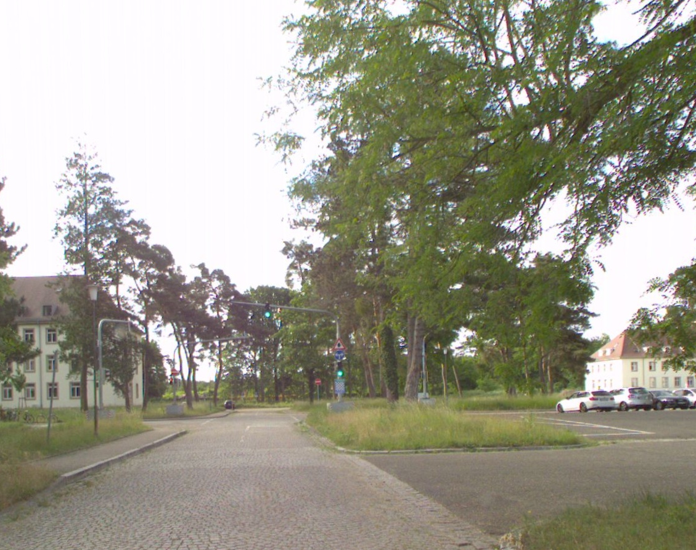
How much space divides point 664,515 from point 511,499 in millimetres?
2829

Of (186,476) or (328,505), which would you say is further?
(186,476)

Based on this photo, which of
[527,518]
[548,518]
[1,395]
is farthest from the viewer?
[1,395]

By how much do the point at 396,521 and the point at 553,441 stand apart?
1105 cm

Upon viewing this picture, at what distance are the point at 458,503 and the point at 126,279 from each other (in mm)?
45464

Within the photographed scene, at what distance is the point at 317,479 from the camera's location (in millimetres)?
10559

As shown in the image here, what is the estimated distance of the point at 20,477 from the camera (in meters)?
9.02

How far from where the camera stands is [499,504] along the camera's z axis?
819cm

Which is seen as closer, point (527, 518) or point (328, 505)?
point (527, 518)

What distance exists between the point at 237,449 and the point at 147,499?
27.8 ft

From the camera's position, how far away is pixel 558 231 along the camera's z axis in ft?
19.6

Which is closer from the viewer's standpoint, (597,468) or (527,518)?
(527,518)

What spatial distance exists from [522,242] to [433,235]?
7.94ft

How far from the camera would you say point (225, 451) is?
52.2ft

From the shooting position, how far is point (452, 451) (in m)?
16.1

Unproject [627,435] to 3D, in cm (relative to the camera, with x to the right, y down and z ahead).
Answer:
(875, 517, 2018)

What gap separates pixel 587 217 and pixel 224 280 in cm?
7506

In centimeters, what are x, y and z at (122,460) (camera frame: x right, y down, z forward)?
(-606, 479, 1469)

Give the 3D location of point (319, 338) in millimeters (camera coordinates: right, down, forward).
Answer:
(-3589, 6989, 66792)

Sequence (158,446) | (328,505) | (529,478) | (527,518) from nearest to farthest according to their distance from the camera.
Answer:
1. (527,518)
2. (328,505)
3. (529,478)
4. (158,446)

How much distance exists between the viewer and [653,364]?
7574mm

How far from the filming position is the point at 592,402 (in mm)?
40067

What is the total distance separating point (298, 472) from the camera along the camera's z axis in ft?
38.0
